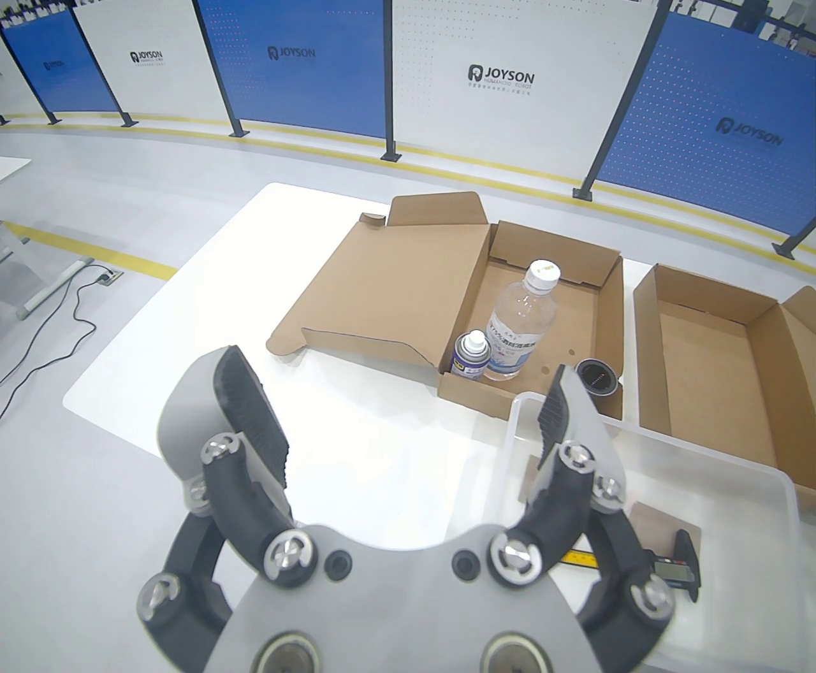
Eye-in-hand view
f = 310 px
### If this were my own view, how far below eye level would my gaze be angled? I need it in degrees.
roughly 55 degrees

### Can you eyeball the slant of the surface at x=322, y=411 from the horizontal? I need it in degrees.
roughly 0 degrees

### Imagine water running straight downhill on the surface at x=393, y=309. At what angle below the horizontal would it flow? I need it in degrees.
roughly 14 degrees

